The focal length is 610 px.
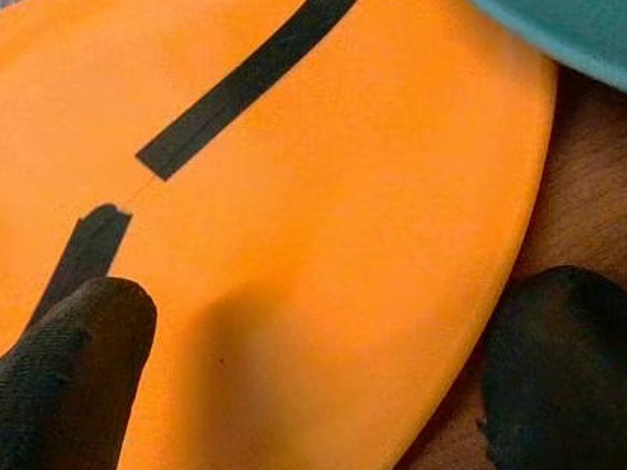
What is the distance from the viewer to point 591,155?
0.360 feet

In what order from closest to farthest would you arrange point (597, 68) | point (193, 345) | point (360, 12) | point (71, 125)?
1. point (597, 68)
2. point (193, 345)
3. point (360, 12)
4. point (71, 125)

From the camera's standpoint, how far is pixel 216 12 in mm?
181

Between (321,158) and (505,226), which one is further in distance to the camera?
(321,158)

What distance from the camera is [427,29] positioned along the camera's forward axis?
135 millimetres

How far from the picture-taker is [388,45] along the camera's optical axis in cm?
14.0

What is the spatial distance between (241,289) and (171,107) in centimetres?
6.9

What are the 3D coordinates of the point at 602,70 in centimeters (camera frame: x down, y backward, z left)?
(-2.5, -9.4, -4.3)

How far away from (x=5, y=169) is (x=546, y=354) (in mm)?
168

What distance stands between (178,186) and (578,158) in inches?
3.52

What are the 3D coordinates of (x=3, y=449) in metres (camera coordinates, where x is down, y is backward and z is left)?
(0.021, -0.058, 0.031)

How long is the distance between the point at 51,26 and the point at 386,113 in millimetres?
146

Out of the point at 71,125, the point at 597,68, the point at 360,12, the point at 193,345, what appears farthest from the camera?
the point at 71,125

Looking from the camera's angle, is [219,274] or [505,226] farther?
[219,274]

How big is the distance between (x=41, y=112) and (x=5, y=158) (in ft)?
0.063

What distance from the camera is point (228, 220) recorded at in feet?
0.445

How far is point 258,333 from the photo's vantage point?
0.115m

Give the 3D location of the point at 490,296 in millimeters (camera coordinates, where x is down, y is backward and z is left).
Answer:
(10, -99, -28)

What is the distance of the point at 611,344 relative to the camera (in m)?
0.076

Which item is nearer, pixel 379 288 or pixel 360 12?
pixel 379 288

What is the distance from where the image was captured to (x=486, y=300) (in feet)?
0.323

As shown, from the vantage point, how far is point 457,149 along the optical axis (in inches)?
4.50

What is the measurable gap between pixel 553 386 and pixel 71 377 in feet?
0.197
